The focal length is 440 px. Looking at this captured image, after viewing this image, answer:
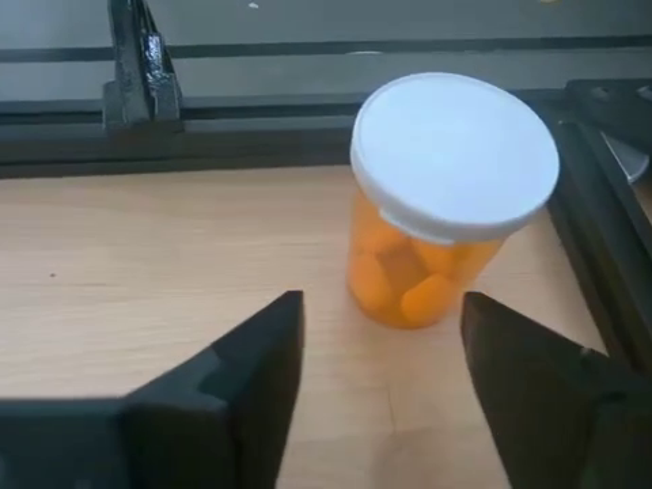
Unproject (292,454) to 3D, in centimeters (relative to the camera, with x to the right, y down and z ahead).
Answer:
(-0.9, 5.9, 12.3)

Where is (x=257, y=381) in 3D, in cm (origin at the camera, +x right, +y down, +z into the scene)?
(-1.1, 2.1, 6.8)

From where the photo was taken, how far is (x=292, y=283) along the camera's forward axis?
151mm

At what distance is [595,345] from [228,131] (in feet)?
0.47

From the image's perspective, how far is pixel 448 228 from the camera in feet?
0.30

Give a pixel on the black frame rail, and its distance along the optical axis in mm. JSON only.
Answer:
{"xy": [613, 227], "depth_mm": 142}

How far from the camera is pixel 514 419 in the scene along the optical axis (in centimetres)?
7.9

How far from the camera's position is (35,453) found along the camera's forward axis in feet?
0.12

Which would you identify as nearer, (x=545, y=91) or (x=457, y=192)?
(x=457, y=192)

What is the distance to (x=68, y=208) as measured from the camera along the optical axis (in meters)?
0.16

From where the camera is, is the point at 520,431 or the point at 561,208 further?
the point at 561,208

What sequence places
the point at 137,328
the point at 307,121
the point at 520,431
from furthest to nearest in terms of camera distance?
1. the point at 307,121
2. the point at 137,328
3. the point at 520,431

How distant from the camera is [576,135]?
6.44 inches

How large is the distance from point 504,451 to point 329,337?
67mm

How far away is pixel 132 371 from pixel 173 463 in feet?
0.33

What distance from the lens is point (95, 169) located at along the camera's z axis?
0.554 ft

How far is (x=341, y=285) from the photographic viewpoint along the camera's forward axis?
0.494 ft
